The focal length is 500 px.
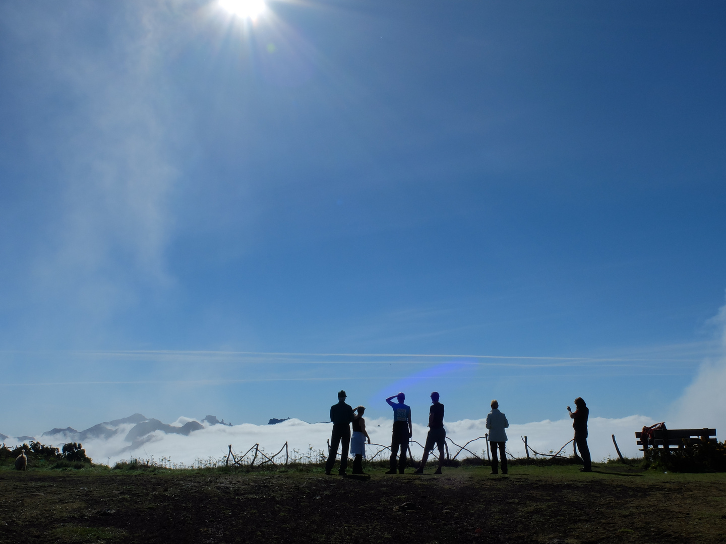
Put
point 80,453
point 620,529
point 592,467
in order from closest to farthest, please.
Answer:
point 620,529 → point 592,467 → point 80,453

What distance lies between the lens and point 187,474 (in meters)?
13.5

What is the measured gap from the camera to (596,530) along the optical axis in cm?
685

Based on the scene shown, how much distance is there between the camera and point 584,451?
13.7 m

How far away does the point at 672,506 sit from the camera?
26.2 ft

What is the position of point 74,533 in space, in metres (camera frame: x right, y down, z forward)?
(-3.95, 3.59, 6.89)

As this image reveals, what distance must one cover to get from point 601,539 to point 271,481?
22.3ft

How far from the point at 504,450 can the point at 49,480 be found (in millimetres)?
11223

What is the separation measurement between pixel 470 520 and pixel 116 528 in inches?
204

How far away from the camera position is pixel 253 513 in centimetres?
815

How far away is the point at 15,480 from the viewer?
12.1m

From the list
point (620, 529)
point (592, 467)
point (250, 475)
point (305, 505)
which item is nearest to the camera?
point (620, 529)

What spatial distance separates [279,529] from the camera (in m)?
7.30

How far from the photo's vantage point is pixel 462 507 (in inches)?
327

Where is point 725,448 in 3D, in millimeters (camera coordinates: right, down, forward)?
(10207, 4985, 14140)

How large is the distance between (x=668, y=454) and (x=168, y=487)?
539 inches

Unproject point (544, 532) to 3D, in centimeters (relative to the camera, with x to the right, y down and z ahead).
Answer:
(250, 359, 690)

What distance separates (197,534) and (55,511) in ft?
9.29

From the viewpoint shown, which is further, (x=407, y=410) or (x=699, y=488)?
(x=407, y=410)

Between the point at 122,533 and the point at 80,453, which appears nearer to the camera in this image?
the point at 122,533

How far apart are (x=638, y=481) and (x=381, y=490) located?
5623 mm

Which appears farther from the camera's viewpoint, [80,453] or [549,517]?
[80,453]

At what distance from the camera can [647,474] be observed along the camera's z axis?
1322 cm
